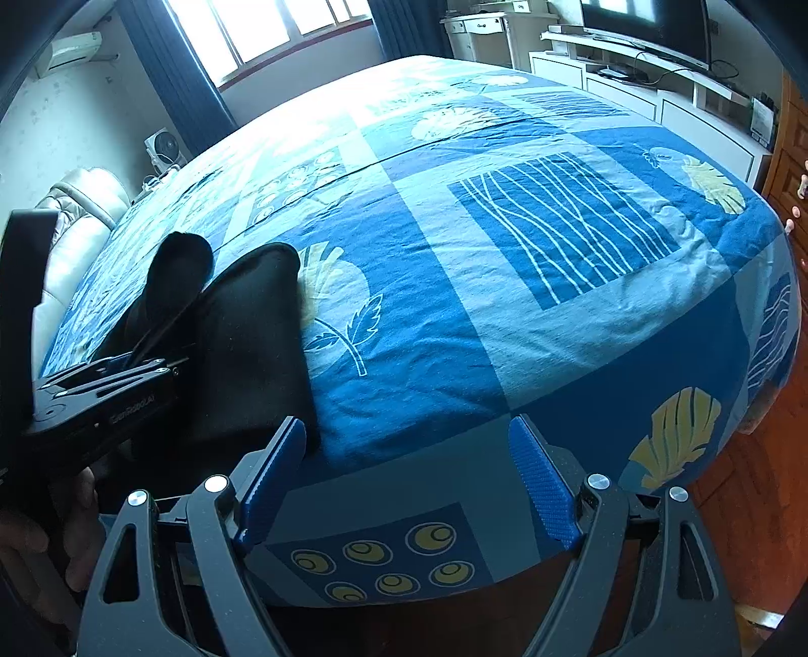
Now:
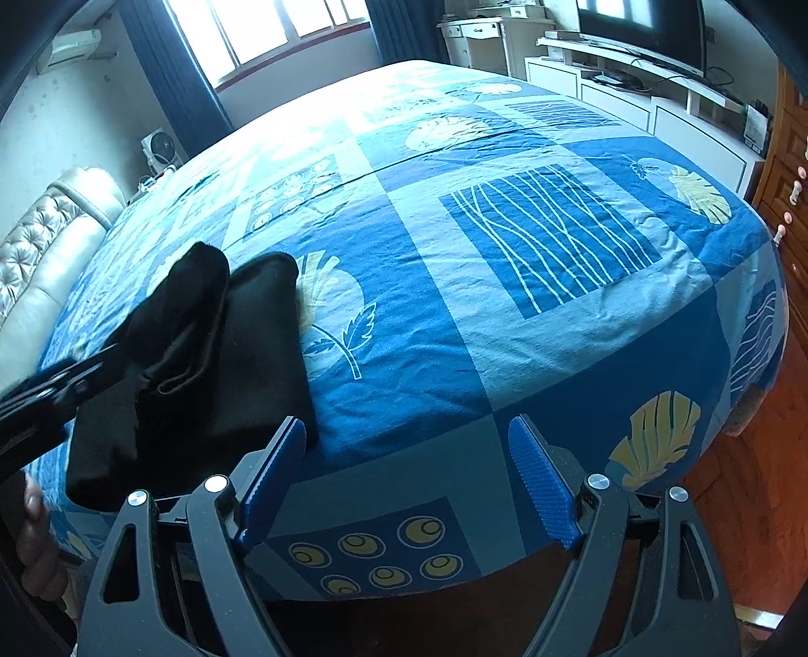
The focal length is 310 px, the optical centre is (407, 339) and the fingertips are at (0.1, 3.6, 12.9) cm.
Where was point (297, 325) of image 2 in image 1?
[298, 319]
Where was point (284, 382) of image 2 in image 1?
[286, 380]
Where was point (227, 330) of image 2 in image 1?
[222, 325]
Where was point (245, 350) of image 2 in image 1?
[245, 346]
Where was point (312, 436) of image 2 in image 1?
[313, 437]
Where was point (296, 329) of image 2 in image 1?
[297, 324]
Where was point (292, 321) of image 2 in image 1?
[294, 315]
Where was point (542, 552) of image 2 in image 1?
[557, 556]
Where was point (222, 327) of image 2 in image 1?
[215, 321]
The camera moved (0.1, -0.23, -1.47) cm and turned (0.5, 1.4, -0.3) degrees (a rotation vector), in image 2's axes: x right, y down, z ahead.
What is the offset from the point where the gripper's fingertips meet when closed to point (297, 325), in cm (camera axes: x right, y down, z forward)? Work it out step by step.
Same point in image 1: (298, 319)
Lens distortion: small
With the camera's turn undone = (298, 319) rotated by (-0.5, -1.4, 0.3) degrees = (290, 321)
Parallax in x = 290 - 297 = -7 px, too small to triangulate
Depth by eye ≈ 21.2 cm
Right of the camera ≈ -7.9 cm
Down from the camera ≈ -1.0 cm
From the fingertips = (right, down, depth) - fingertips = (-7.9, -1.0, 21.2) - (0.1, 3.6, 12.9) = (-8.0, -4.6, 8.3) cm
Would closing now pinch that exact spot? no
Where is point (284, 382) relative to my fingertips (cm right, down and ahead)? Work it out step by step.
Same point in image 1: (286, 380)
Lens distortion: small
With the camera's turn undone = (286, 380) rotated by (-0.5, -1.4, 0.3) degrees = (277, 383)
Parallax in x = 277 - 284 = -7 px, too small to triangulate
Depth by eye ≈ 17.1 cm
Right of the camera ≈ -7.2 cm
Down from the camera ≈ 2.5 cm
From the fingertips = (right, down, depth) - fingertips = (-7.2, 2.5, 17.1) - (0.1, 3.6, 12.9) = (-7.3, -1.1, 4.2) cm
Would closing now pinch that exact spot? no
